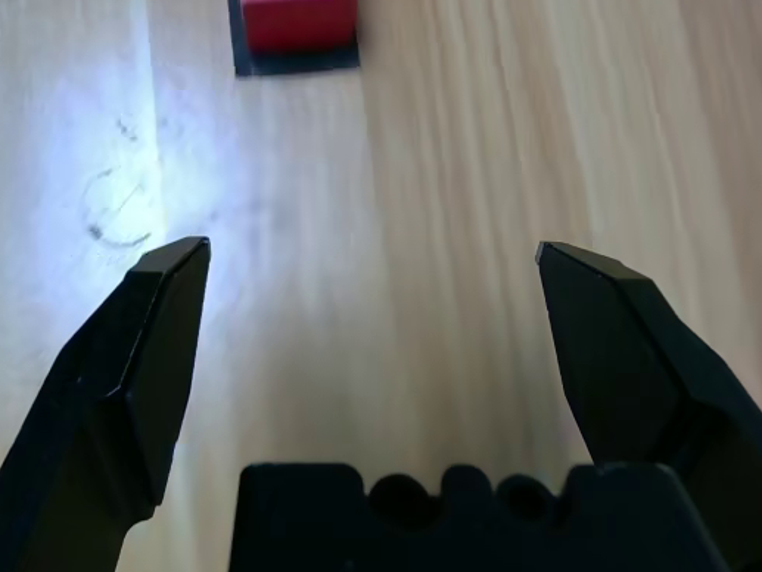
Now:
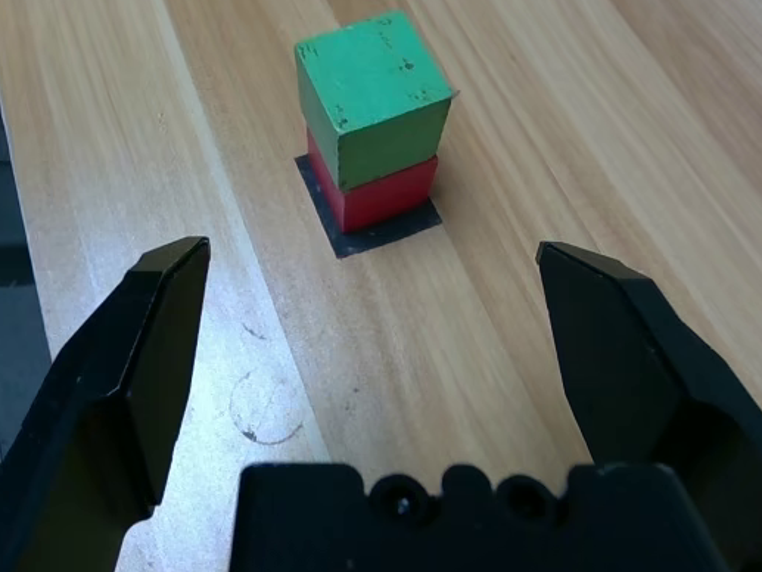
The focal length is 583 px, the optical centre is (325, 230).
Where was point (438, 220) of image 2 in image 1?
[356, 63]
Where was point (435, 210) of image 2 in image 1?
[357, 50]
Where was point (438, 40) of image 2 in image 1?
out of view
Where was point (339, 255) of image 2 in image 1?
[239, 73]
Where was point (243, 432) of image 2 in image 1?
[89, 227]
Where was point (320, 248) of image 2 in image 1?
[221, 61]
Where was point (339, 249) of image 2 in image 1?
[241, 67]
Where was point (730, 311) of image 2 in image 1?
[621, 243]
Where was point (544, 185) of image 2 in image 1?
[486, 59]
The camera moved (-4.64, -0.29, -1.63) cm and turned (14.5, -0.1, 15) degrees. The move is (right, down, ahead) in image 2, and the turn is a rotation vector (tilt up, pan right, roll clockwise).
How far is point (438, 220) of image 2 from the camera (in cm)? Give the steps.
Match in image 1: (356, 63)
Lens distortion: small
Without the rotation = (356, 63) rotated by (-14.5, 0.1, -15) degrees = (332, 211)
Disparity in x = 332 − 438 = -106 px
Pixels from centre = 332 − 325 = 7 px
Depth = (focal length × move right − pixels from centre × move ahead) ÷ disparity = (583 × (-4.64) − 7 × (-1.63)) ÷ (-106) = (-2705.12 − (-11.41)) ÷ (-106) = -2693.71 ÷ (-106) = 25.4 cm
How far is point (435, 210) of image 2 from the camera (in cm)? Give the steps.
Match in image 1: (357, 50)
Lens distortion: small
Without the rotation = (357, 50) rotated by (-14.5, 0.1, -15) degrees = (330, 199)
Disparity in x = 330 − 435 = -105 px
Pixels from centre = 330 − 325 = 5 px
Depth = (focal length × move right − pixels from centre × move ahead) ÷ disparity = (583 × (-4.64) − 5 × (-1.63)) ÷ (-105) = (-2705.12 − (-8.15)) ÷ (-105) = -2696.97 ÷ (-105) = 25.7 cm
